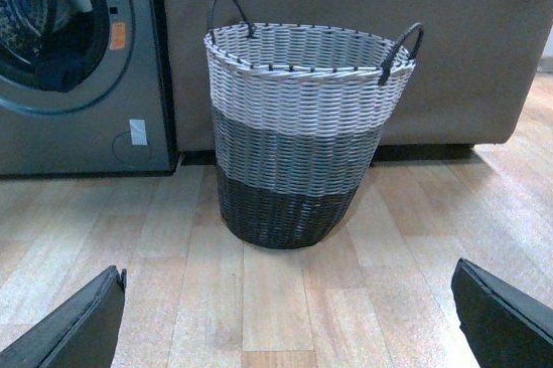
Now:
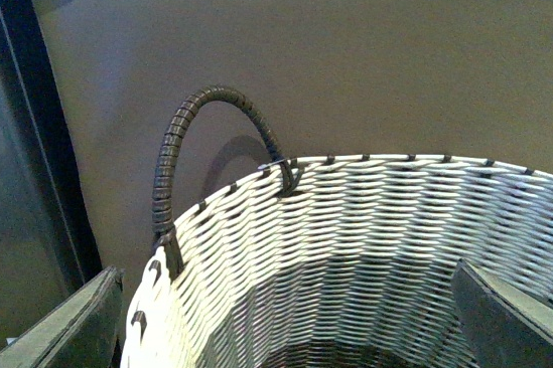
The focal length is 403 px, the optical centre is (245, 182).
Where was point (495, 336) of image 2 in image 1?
on the gripper
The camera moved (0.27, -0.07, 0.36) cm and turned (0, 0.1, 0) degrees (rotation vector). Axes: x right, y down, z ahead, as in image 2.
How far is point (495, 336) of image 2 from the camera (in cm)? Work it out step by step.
Same point in image 1: it moves with the camera, so can't triangulate
Depth: about 8.0 cm
